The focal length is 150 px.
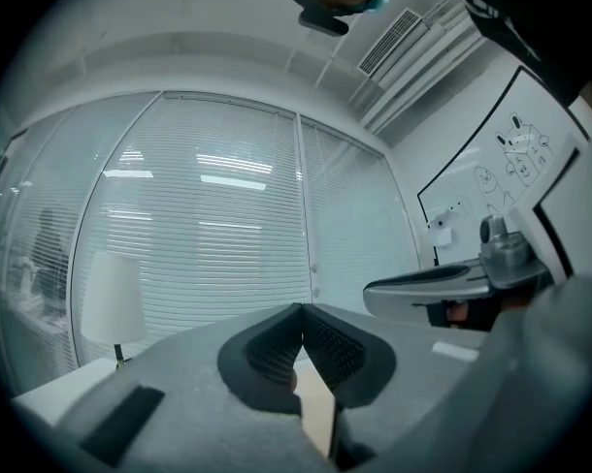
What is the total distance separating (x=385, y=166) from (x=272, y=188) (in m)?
1.33

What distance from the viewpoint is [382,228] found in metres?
0.94

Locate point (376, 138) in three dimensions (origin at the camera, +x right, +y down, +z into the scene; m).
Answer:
(0.982, -1.218, 1.452)

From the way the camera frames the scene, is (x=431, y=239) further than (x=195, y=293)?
Yes

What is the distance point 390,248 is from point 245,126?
1.25 meters

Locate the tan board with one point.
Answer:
(315, 415)

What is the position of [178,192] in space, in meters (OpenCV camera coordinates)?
(-0.494, -0.181, 0.505)

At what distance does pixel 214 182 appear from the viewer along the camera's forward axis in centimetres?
58.2

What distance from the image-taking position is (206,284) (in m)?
0.47

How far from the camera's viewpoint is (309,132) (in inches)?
37.70

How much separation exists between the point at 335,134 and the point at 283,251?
1.15m

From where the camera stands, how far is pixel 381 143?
145.8cm

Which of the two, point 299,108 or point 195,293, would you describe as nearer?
point 195,293

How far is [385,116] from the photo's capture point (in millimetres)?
1210

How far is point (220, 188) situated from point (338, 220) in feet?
2.00

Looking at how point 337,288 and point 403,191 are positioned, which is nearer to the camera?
point 337,288

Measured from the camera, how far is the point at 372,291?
0.373 feet

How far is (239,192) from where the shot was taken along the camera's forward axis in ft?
2.01
